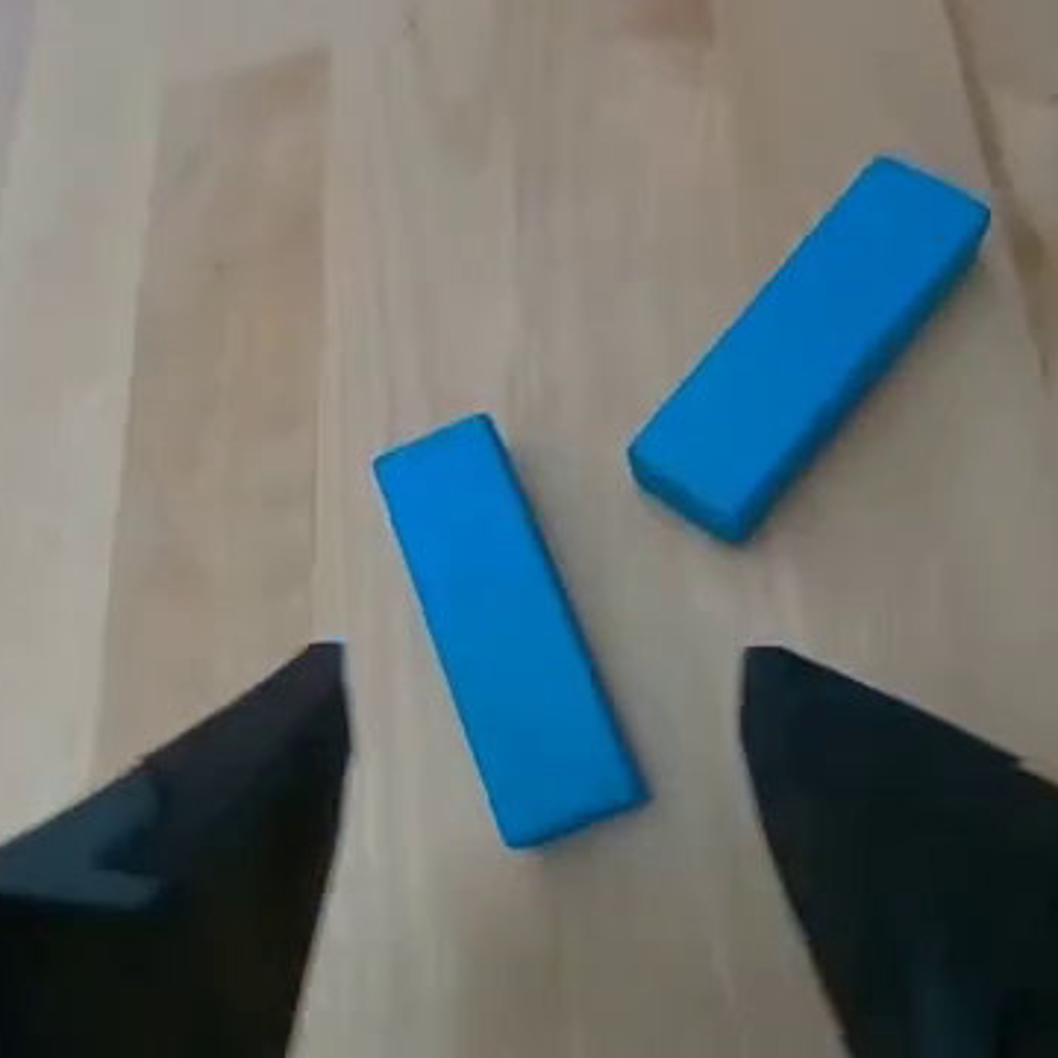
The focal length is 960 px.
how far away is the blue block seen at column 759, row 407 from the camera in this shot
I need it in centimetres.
Maybe 16.8 centimetres.
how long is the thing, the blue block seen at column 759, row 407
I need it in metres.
About 0.078 metres.
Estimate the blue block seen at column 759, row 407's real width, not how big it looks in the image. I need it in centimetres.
It measures about 2.6 centimetres.
